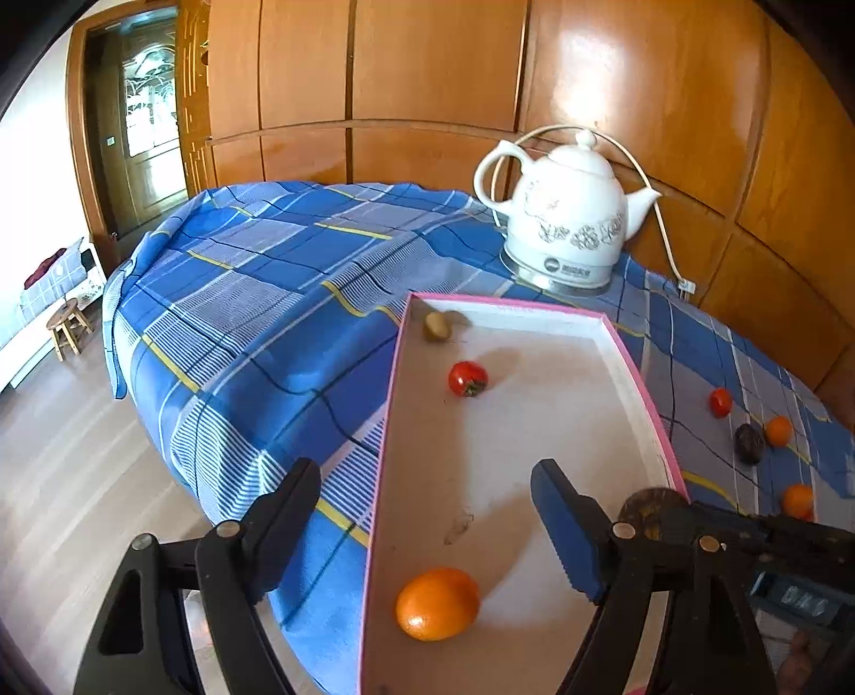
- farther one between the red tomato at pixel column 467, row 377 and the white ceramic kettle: the white ceramic kettle
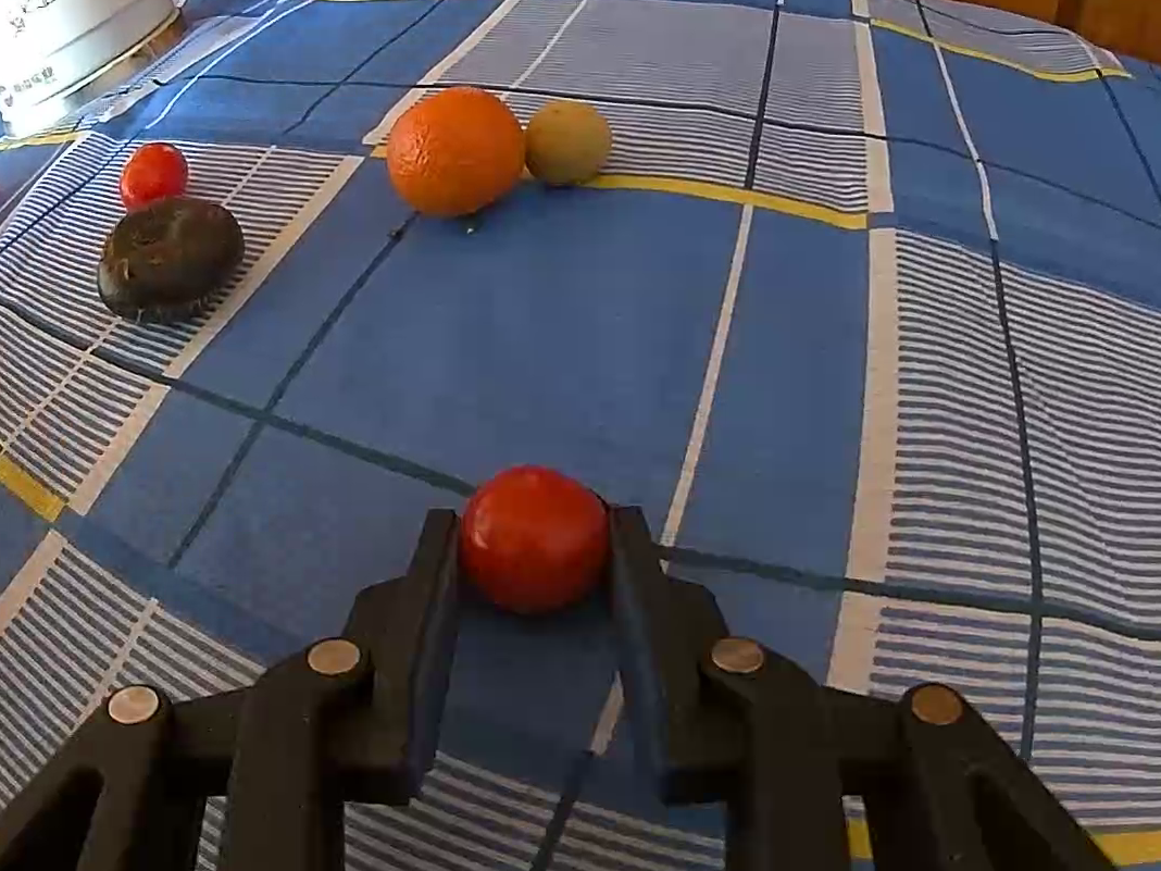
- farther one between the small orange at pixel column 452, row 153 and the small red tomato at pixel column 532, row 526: the small orange
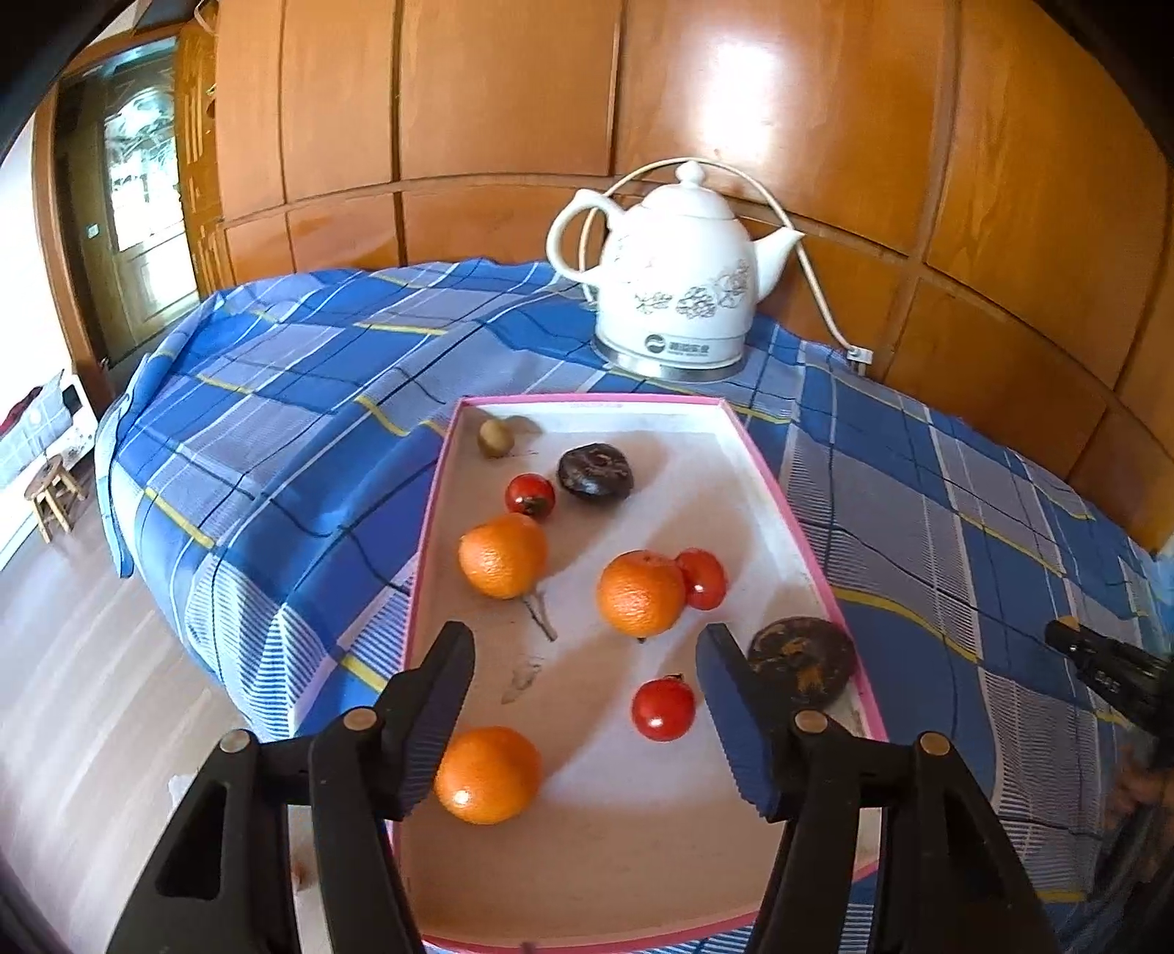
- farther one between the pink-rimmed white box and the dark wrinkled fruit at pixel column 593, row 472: the dark wrinkled fruit
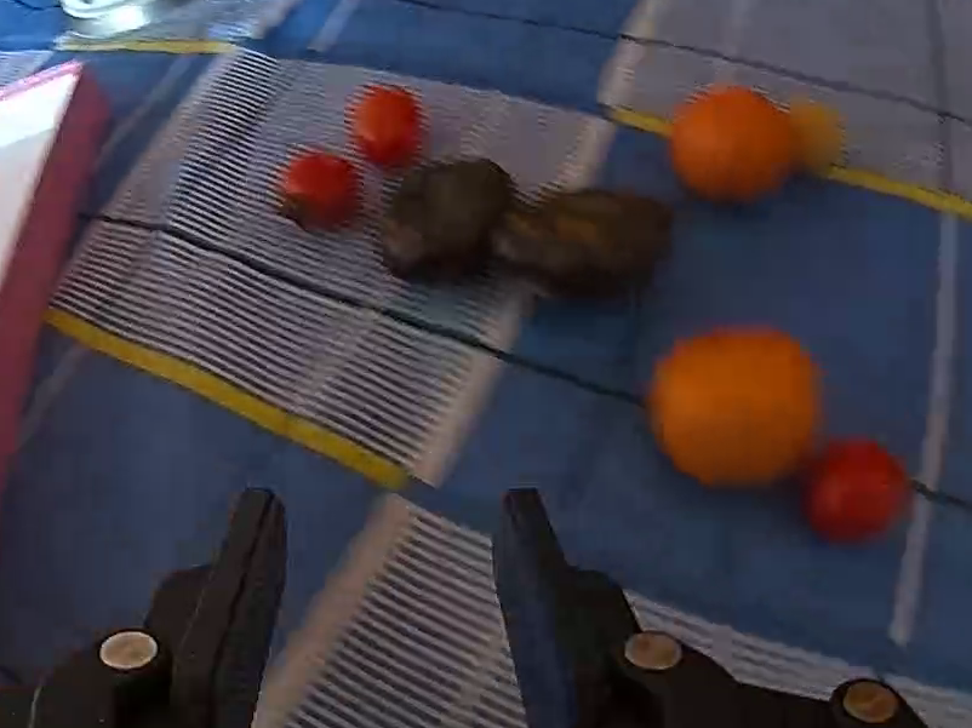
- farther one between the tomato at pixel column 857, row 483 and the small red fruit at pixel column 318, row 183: the small red fruit
